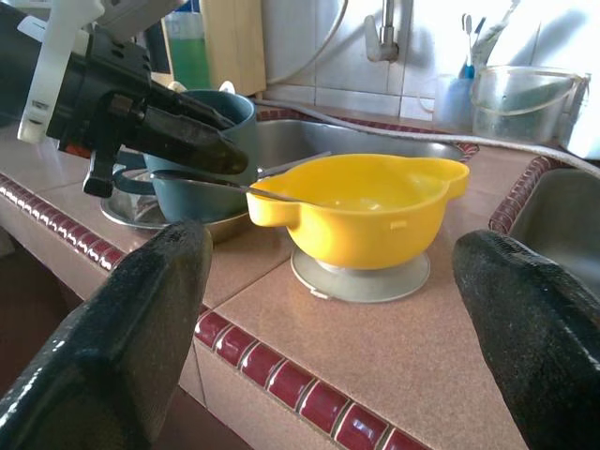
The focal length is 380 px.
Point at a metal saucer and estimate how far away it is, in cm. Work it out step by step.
Pixel: (328, 281)
Edges: (295, 274), (426, 279)
Size in the image = √((426 - 295)² + (279 - 274)²) = 131 px
Physical size ≈ 8.5 cm
Distance from the camera = focal length × physical size / size in the image = 380 × 8.5 / 131 = 24.7 cm
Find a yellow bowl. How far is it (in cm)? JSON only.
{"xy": [380, 216], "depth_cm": 19.9}
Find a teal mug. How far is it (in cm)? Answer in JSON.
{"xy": [184, 201], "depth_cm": 25.9}
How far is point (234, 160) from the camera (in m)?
0.219
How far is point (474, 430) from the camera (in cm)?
15.7
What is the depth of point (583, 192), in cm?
47.0
